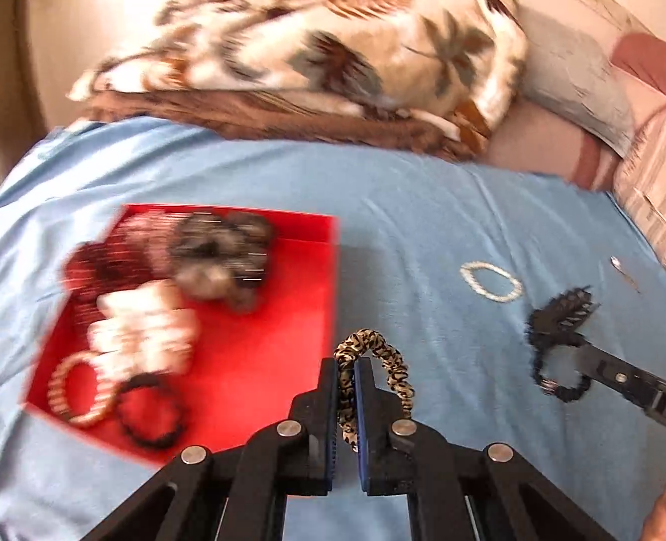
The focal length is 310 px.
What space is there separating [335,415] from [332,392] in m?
0.012

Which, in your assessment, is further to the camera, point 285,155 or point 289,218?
point 285,155

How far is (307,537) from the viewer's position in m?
0.137

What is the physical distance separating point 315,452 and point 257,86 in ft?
1.603

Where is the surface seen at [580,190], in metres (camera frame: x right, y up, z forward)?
(0.549, 0.189, 0.508)

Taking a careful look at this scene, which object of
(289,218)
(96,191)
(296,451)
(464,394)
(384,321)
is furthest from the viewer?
(96,191)

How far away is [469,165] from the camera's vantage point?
0.488 metres

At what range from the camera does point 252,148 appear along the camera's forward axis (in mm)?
440

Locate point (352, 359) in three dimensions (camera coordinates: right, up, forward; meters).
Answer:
(0.007, -0.034, 0.116)

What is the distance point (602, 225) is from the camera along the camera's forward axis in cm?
42.6

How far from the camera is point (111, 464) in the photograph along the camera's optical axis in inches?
5.73

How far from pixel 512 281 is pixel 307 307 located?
0.748ft

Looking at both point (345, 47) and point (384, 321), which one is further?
point (345, 47)

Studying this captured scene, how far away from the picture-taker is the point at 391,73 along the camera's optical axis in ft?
1.263

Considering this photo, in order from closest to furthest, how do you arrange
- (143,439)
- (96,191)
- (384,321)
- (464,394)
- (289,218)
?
(143,439), (464,394), (384,321), (289,218), (96,191)

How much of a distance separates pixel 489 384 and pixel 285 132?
0.459 meters

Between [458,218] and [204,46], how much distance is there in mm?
492

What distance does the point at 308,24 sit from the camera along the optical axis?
364 mm

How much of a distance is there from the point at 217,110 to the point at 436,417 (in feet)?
1.781

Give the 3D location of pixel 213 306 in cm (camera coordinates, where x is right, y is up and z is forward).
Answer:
(-10.2, -3.0, 24.9)

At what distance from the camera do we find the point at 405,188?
402mm

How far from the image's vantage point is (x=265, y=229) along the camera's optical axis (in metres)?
0.261

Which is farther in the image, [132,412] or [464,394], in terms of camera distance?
[464,394]
